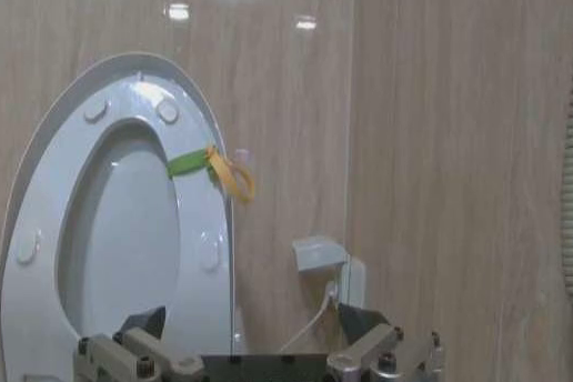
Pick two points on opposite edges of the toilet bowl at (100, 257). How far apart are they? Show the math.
Actual span ≈ 38.4 cm
Opposite edges: (0, 260), (231, 255)
Span in pixels = √((231 − 0)² + (260 − 255)²) = 231 px
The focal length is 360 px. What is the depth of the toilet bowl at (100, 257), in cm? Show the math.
Distance from the camera = focal length × actual span / span in pixels = 360 × 38.4 / 231 = 59.8 cm
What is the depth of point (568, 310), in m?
0.330
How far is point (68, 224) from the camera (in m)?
0.624
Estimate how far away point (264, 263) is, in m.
0.977
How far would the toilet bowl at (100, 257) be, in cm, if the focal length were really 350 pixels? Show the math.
Distance from the camera = focal length × actual span / span in pixels = 350 × 38.4 / 231 = 58.2 cm
